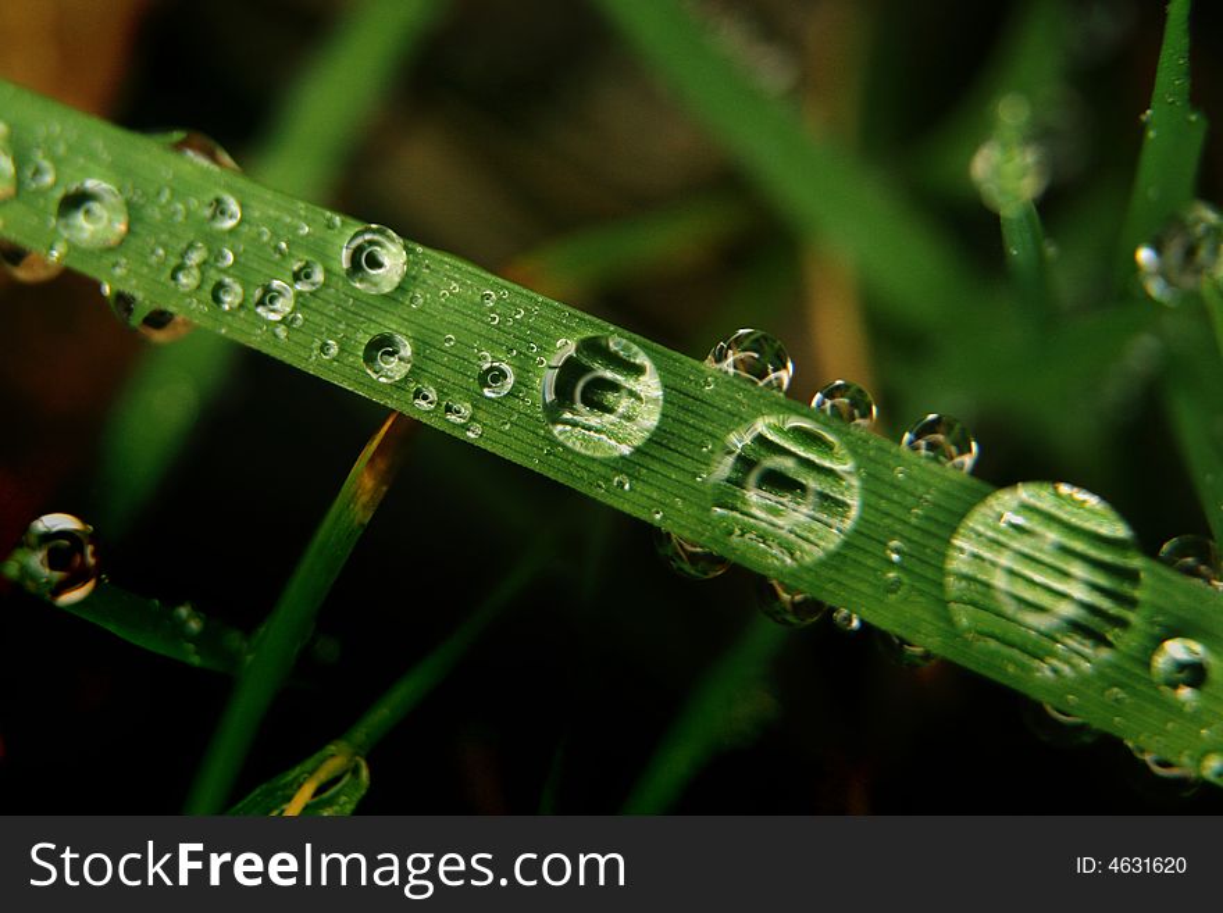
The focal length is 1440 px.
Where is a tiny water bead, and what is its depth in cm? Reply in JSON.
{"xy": [1044, 578], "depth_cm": 2.9}
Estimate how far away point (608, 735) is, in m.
0.039
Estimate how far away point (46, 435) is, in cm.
4.3
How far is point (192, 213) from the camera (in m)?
0.030
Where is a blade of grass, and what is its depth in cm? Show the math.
Pixel: (298, 614)
Edges: (192, 812), (400, 417)
Apparent size = √((400 - 192)² + (812 - 417)²) = 446 px
Actual size ≈ 1.0 cm
Distance from the camera = focal length × actual size / apparent size = 1440 × 1.0 / 446 = 3.2 cm
